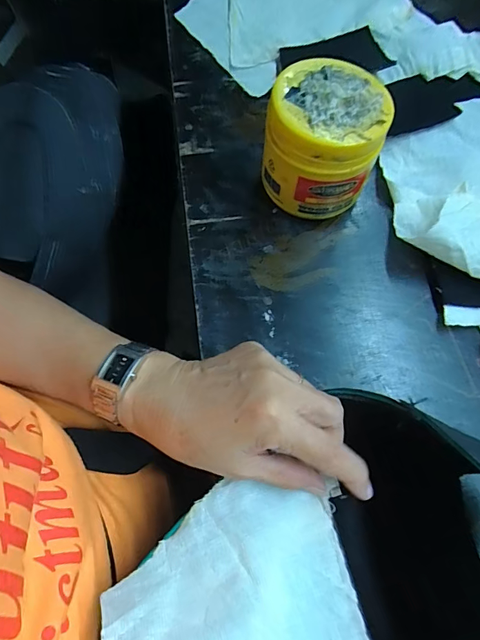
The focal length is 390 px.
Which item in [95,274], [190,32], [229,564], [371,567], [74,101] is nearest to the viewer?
[229,564]

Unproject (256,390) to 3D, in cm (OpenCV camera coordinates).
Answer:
(0.9, 3.8, 21.3)

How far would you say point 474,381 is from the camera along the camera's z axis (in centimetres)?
31.1

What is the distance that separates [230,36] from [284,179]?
234 mm

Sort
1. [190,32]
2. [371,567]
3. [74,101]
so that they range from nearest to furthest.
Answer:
[371,567], [190,32], [74,101]

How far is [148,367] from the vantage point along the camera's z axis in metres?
0.25

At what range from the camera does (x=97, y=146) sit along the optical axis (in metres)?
0.51

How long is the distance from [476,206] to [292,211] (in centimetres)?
15.9

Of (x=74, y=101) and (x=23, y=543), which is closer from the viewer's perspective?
(x=23, y=543)

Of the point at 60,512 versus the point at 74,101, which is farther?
the point at 74,101

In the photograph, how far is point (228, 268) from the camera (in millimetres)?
343

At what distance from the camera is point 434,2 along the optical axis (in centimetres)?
45.3

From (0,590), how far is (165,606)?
3.33 inches

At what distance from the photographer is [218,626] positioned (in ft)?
0.67

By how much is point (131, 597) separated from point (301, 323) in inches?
8.60

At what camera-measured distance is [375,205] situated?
1.202ft

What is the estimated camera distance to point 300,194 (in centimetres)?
31.9

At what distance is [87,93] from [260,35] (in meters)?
0.34

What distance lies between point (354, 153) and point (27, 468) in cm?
29.2

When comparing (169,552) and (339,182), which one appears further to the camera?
(339,182)

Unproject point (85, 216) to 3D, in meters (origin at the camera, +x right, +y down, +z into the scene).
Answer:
(-0.203, -0.136, 0.508)

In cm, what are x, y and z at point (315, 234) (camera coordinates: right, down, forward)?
(6.9, -7.8, 35.7)

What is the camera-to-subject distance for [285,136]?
0.944 ft
